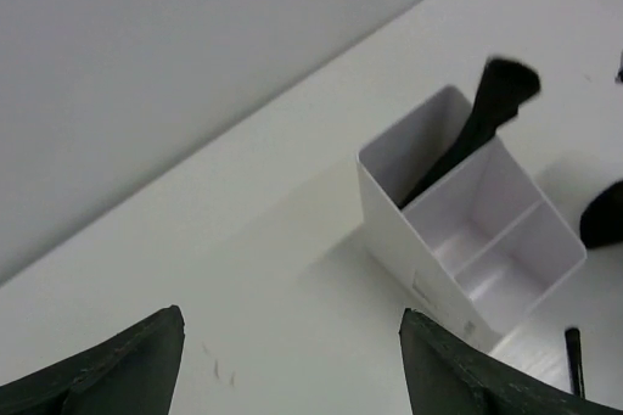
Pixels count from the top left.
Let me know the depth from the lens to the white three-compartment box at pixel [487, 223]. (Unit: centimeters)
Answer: 41.3 cm
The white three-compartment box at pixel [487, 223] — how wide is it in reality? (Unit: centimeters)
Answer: 12.9 cm
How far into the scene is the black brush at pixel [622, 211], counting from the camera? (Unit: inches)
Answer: 16.0 in
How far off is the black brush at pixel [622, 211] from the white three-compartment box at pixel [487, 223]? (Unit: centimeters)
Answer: 11.5 cm
